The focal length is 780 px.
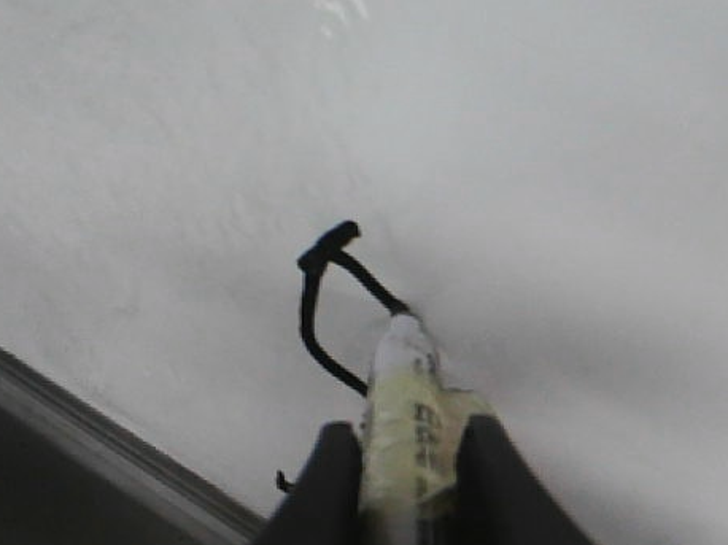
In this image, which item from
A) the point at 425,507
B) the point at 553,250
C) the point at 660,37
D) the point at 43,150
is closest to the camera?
the point at 425,507

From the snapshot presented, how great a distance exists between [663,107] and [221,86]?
10.4 centimetres

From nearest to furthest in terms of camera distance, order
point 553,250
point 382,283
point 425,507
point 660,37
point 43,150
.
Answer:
point 425,507
point 660,37
point 553,250
point 382,283
point 43,150

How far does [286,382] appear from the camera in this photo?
209 mm

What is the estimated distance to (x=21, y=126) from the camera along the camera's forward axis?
22.7cm

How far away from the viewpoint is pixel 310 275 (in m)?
0.195

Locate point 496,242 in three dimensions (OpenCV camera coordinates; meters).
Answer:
(0.029, -0.007, 0.170)

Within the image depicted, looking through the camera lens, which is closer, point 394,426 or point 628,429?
point 394,426

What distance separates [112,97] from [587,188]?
12.6 cm

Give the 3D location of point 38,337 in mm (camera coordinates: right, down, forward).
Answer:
(-100, 20, 250)

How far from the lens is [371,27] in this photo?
6.71 inches

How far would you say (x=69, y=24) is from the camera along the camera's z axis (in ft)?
0.686

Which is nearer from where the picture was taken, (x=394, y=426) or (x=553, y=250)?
(x=394, y=426)

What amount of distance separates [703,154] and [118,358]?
171 mm

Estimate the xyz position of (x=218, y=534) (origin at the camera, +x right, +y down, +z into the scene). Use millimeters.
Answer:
(-42, 77, 233)

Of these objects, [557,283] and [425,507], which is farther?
[557,283]

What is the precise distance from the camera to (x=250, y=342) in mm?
211

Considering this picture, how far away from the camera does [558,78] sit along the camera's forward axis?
154mm

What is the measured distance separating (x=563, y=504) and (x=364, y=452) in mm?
96

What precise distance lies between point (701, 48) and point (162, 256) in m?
0.144

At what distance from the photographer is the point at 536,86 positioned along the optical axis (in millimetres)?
157

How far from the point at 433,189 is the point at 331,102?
0.103ft

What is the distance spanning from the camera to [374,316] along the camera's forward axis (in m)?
0.191
